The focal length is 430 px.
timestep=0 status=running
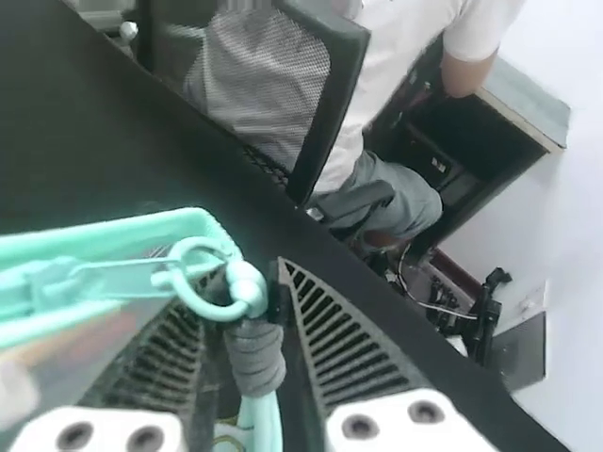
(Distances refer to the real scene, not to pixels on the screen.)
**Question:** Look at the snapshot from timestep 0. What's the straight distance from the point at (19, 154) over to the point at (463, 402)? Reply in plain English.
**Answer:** My estimate is 421 mm.

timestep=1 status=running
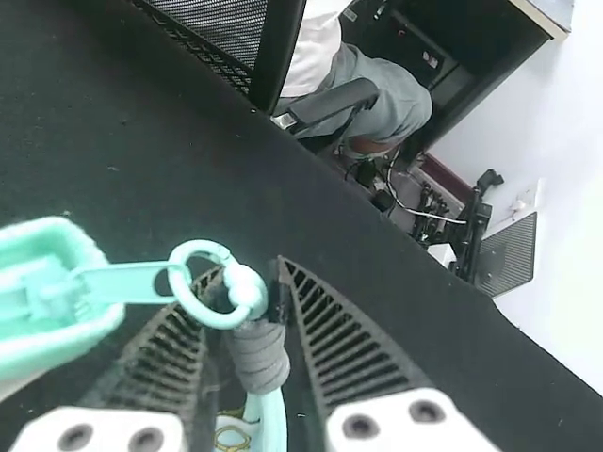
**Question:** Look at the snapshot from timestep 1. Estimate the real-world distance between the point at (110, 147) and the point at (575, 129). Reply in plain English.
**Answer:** Around 1236 mm, point to point.

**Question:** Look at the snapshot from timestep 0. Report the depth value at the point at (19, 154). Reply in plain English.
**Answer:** Roughly 333 mm.

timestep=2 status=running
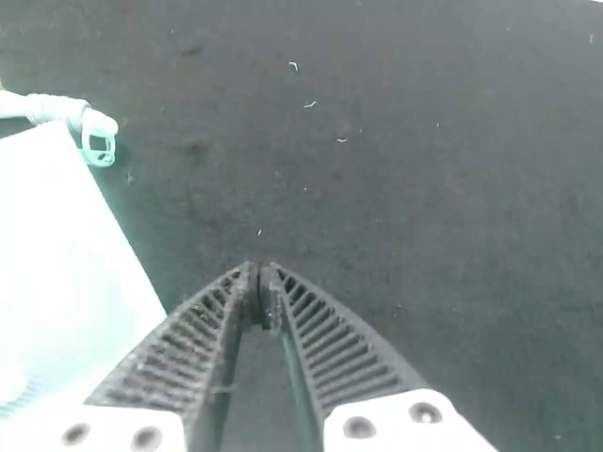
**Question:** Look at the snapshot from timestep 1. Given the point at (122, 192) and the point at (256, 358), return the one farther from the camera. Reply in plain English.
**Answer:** The point at (122, 192) is the more distant one.

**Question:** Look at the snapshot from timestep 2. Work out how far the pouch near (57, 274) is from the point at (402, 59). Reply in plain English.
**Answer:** Best guess: 242 mm.

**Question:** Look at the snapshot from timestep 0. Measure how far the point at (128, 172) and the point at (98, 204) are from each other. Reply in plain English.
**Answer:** Roughly 45 mm in a straight line.

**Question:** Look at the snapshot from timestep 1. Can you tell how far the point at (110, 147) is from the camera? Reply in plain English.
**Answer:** About 278 mm.

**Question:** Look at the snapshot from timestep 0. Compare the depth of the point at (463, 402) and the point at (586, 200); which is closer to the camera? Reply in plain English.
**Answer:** It's the point at (463, 402).

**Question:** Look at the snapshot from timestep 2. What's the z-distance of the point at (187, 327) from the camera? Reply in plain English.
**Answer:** Depth: 100 mm.

